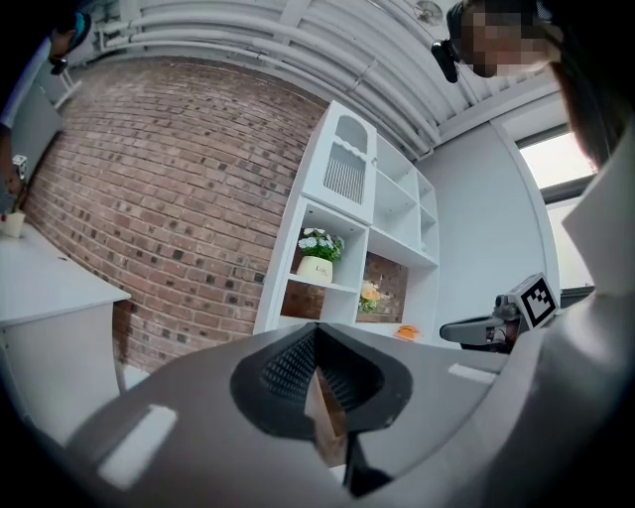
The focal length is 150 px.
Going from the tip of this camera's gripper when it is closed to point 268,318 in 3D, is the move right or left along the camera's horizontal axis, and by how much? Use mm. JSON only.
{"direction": "left", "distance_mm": 138}

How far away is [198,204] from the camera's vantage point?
1.862 ft

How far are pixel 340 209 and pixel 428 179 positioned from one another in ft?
5.357

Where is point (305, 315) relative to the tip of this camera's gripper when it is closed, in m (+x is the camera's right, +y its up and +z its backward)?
(-0.068, -0.275, -0.625)

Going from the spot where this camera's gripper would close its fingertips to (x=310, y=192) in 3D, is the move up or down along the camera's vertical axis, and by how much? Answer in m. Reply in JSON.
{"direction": "up", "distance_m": 0.240}

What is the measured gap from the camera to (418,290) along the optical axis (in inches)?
36.63

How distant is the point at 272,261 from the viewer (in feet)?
1.829

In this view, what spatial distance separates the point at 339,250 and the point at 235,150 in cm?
76.1

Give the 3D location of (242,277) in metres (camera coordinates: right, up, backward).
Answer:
(-0.335, -0.118, -0.631)

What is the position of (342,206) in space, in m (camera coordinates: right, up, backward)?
(0.091, 0.157, -0.511)

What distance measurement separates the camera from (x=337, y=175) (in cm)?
52.6

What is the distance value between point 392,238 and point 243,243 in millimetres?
680

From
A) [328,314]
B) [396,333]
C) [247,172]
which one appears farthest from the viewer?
[396,333]

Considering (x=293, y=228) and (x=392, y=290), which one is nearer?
(x=293, y=228)

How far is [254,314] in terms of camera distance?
2.078 ft

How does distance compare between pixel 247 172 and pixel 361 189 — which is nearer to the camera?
pixel 361 189

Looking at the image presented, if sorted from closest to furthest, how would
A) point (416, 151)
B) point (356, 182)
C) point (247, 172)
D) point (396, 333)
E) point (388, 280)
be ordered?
1. point (356, 182)
2. point (247, 172)
3. point (396, 333)
4. point (388, 280)
5. point (416, 151)

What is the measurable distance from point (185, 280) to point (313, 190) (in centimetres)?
64.1

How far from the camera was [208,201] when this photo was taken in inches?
23.21

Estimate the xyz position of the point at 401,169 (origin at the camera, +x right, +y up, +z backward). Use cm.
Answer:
(60.7, 59.2, -91.4)

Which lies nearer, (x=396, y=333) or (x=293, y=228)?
(x=293, y=228)

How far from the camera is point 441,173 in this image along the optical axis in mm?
1253

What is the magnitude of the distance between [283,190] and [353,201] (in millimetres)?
416

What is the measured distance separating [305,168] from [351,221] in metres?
0.275

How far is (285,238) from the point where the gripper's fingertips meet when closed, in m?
0.371

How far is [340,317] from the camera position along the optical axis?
548mm

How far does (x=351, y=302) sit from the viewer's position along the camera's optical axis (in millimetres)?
521
